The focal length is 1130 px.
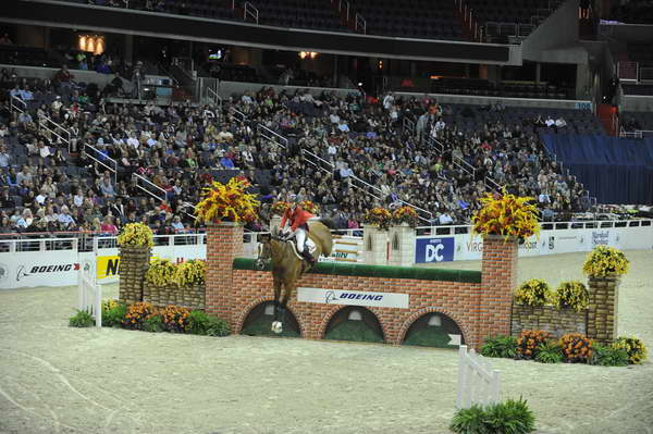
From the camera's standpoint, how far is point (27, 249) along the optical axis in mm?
30016

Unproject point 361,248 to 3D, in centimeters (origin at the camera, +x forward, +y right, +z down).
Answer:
(2791, 87, 78)

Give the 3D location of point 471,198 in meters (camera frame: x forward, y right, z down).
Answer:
(46.34, 5.93, -0.76)

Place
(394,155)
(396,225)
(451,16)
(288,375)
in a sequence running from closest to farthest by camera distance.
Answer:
1. (288,375)
2. (396,225)
3. (394,155)
4. (451,16)

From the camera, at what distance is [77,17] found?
44688 millimetres

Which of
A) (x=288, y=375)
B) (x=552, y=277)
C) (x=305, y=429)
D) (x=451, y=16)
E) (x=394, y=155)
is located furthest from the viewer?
(x=451, y=16)

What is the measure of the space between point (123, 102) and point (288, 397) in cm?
2785

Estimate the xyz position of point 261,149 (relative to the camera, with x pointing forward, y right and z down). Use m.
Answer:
(43.00, -2.45, -2.56)

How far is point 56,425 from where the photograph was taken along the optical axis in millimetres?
15328

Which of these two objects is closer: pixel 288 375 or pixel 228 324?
pixel 288 375

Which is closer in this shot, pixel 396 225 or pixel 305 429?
pixel 305 429

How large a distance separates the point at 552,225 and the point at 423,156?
23.6 feet

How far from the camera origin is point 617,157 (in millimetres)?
55844

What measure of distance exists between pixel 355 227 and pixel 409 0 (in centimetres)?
2315

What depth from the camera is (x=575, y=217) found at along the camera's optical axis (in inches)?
1871

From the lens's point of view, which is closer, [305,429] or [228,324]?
[305,429]

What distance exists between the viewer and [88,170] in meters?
35.8

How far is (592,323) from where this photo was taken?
67.8 feet

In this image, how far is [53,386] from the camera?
700 inches

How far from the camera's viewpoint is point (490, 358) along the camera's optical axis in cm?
2097

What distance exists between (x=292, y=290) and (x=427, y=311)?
2771mm

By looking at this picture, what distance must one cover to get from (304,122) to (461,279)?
26029 millimetres

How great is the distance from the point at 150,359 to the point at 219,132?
76.2ft
